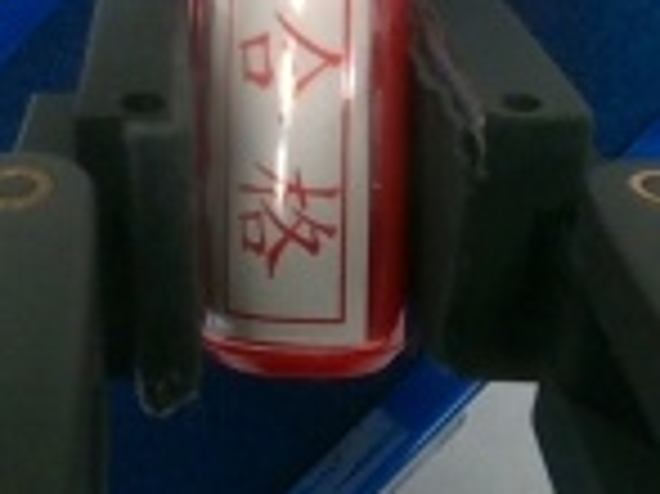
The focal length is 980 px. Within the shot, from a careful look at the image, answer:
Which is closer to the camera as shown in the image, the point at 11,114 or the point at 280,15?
the point at 280,15

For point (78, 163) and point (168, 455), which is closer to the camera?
point (78, 163)

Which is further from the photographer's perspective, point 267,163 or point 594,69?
point 594,69

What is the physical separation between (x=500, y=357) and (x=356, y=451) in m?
0.041

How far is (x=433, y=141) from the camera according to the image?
3.75 inches

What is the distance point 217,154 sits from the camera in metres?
0.100

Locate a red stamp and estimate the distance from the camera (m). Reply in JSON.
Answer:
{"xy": [298, 141], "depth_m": 0.098}

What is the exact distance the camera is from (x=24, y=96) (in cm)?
12.4

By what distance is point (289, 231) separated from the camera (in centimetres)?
10.0

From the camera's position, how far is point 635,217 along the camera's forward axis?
0.262 feet

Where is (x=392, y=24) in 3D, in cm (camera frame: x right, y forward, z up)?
(0.6, 10.1, 2.3)

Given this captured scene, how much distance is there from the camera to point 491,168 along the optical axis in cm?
8.5

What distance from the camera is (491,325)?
0.093 meters

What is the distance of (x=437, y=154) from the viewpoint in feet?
0.309

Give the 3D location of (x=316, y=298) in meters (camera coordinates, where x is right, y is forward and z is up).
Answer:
(-0.002, 0.101, -0.005)

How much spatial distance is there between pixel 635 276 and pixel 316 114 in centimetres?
3.7

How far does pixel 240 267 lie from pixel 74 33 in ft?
0.148
